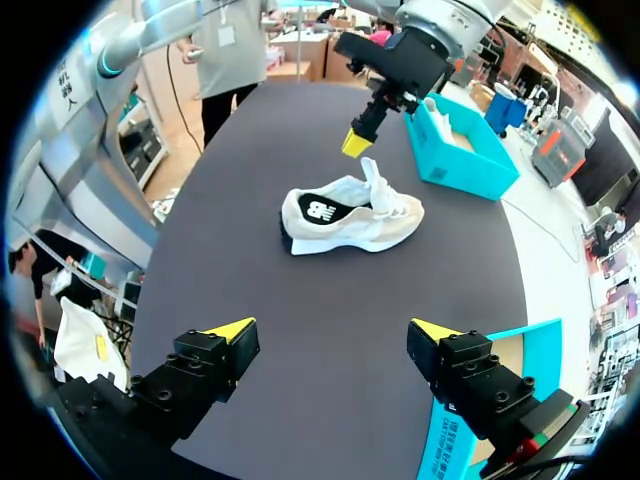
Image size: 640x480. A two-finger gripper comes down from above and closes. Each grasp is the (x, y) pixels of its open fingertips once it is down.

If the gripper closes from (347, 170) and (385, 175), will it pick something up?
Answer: Yes

